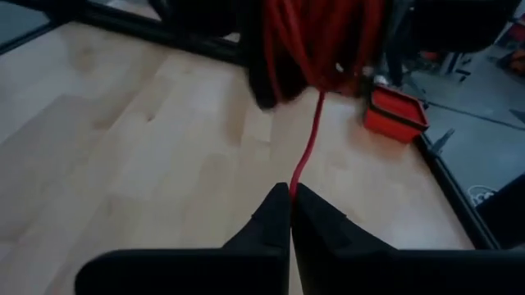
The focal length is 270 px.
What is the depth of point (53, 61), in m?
0.41
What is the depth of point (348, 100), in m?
0.58
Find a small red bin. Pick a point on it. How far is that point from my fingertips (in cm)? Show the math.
Where the fingertips would meet: pixel (290, 193), depth: about 10.9 cm
Small red bin: pixel (394, 115), depth: about 47.8 cm
Ahead = object depth - fingertip depth = 47.8 - 10.9 = 36.9 cm
Right of the fingertips: about 22.4 cm
Down from the fingertips: about -7.8 cm
Distance = sqrt(ahead^2 + right^2 + down^2) = sqrt(36.9^2 + 22.4^2 + (-7.8)^2) = 43.9 cm
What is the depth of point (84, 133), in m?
0.32
